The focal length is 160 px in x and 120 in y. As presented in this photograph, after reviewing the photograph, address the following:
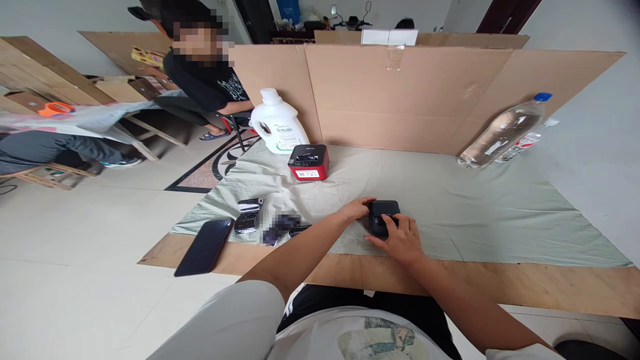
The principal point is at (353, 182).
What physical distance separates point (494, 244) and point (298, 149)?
2.339 ft

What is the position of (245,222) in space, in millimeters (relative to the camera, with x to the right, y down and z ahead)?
(-311, 154, 451)

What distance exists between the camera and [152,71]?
1.110m

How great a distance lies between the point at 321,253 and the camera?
0.307m

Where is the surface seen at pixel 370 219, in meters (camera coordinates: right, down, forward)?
(0.047, 0.134, 0.434)

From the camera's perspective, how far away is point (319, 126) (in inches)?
26.52

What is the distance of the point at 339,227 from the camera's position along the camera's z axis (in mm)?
351

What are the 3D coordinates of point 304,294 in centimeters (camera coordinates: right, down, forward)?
(-12.2, 36.7, 38.8)

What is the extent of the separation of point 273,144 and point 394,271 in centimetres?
69.6

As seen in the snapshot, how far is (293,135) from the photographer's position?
0.603 metres

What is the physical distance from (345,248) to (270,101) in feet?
2.059

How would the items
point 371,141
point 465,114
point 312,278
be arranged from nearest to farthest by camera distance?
point 312,278, point 465,114, point 371,141

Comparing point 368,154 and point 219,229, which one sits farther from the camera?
point 368,154

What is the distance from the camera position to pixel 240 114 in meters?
1.077

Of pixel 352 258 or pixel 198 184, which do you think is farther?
pixel 198 184

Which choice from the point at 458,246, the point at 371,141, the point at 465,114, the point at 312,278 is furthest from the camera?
the point at 371,141

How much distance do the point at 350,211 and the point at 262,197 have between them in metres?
0.331

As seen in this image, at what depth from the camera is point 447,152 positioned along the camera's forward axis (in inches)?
27.35

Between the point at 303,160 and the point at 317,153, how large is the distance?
0.196 ft

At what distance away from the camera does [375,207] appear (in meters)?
0.437

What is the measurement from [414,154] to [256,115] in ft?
2.123

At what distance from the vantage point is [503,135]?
50.5 cm

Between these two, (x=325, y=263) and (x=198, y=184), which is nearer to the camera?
(x=325, y=263)
